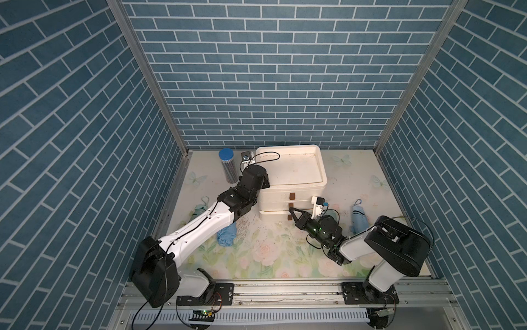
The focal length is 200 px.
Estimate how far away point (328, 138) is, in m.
1.21
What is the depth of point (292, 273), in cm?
80.4
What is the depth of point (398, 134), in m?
1.09
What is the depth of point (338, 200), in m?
1.02
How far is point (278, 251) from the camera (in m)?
0.86
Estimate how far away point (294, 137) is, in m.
1.19
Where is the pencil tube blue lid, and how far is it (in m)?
(226, 155), 0.933 m
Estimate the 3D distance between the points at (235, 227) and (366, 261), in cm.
57.7
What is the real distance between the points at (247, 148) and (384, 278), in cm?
94.8
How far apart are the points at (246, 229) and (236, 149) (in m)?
0.55
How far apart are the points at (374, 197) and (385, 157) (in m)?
0.31
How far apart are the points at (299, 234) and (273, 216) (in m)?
0.14
